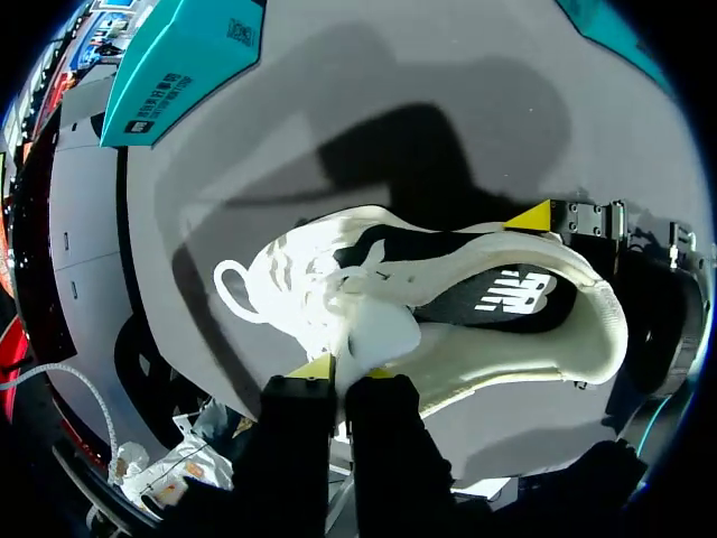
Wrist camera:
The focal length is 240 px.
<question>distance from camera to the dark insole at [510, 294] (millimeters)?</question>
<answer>I'd estimate 132 mm.</answer>
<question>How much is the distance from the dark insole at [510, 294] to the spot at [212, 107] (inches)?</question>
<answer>Approximately 16.4 in.</answer>
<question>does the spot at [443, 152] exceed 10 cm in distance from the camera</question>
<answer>Yes.</answer>
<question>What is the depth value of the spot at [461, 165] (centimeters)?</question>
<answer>The camera is 16.1 cm from the spot at [461, 165].</answer>
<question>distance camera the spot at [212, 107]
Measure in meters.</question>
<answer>The depth is 0.244 m.</answer>
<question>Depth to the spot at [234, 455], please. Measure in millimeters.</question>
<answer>Somewhere near 771 mm.</answer>
